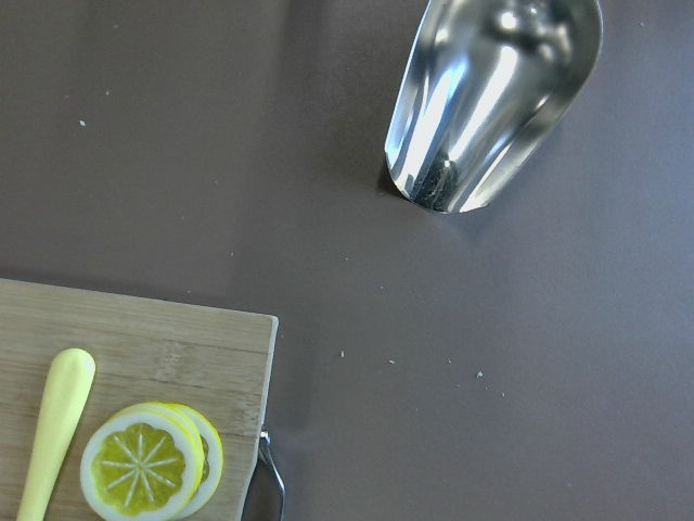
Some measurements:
| point (547, 240) depth value | 30.4 cm. |
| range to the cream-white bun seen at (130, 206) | Not visible. |
| metal scoop (x, y) | (488, 98) |
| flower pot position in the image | Not in view. |
